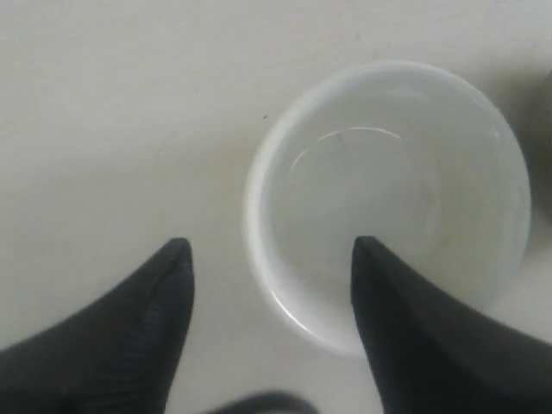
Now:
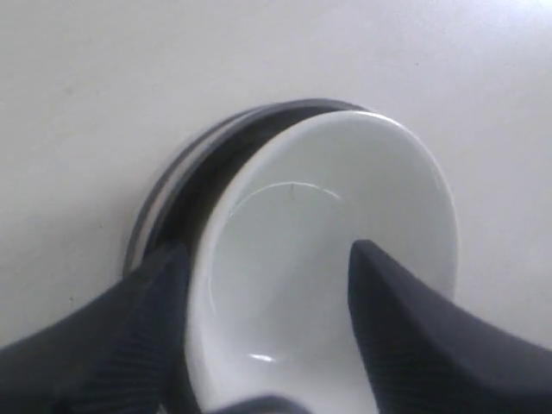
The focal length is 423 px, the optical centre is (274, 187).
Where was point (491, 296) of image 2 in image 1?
out of view
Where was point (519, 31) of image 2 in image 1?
out of view
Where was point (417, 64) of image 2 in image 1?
out of view
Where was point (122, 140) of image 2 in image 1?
[513, 32]
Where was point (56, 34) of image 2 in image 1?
out of view
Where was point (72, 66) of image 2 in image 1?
out of view
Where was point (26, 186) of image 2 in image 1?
[439, 50]
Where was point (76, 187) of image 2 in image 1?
[471, 61]
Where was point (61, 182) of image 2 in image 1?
[463, 54]
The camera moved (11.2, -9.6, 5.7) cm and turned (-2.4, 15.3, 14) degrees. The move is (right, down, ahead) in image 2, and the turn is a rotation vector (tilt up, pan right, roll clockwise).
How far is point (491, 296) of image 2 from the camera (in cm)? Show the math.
Same point in image 1: out of view, so can't triangulate
Estimated depth ≈ 30.6 cm
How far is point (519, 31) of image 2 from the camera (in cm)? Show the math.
Same point in image 1: out of view, so can't triangulate
Estimated depth ≈ 31.4 cm
